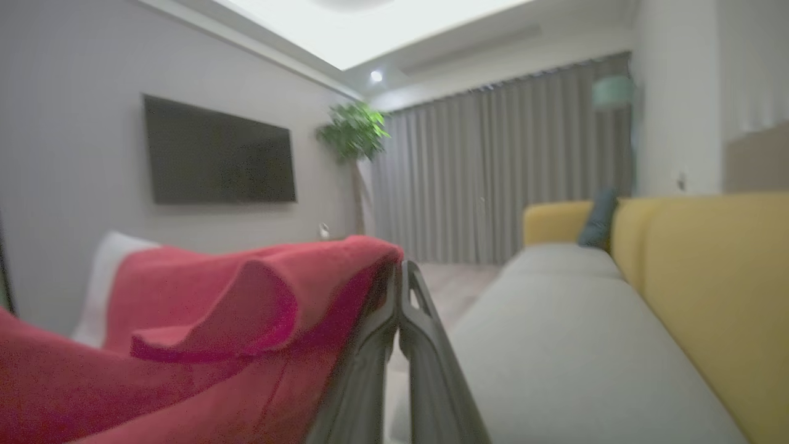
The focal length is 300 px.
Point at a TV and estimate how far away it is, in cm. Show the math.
Position in the image: (216, 154)
Edges: (147, 149), (291, 149)
Apparent size = 291 - 147 = 144 px
Physical size ≈ 120.9 cm
Depth = focal length · physical size / apparent size = 300 · 120.9 / 144 = 251.9 cm
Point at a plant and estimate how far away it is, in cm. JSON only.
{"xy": [354, 132], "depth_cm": 348.3}
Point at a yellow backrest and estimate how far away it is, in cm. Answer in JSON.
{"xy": [709, 277], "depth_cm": 63.3}
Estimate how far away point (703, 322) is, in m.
0.64
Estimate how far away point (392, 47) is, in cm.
315.6
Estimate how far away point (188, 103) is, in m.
2.25
